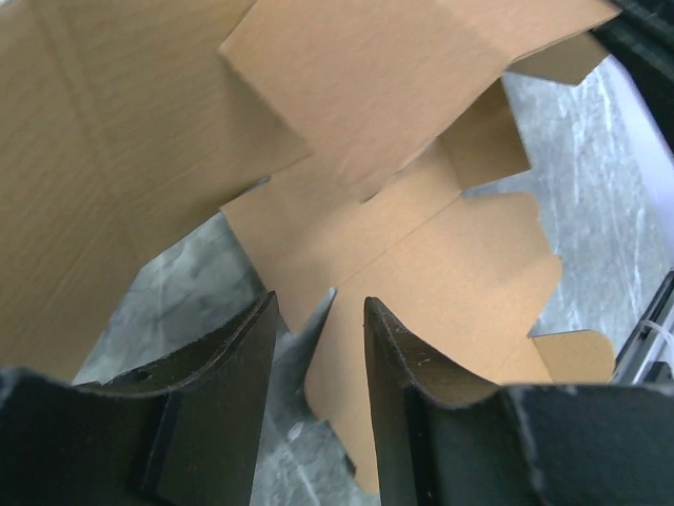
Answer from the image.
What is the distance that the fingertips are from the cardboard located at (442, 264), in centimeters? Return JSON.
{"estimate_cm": 10.3}
